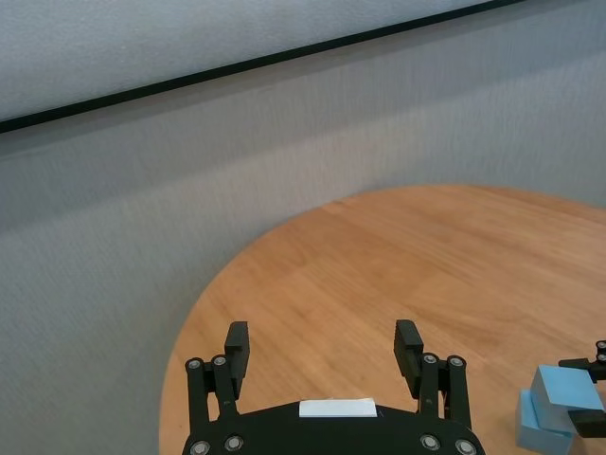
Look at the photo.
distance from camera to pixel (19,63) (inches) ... 15
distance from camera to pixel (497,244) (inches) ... 18
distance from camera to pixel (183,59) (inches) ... 17
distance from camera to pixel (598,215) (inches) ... 19
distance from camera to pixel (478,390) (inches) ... 12
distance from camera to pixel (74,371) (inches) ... 24
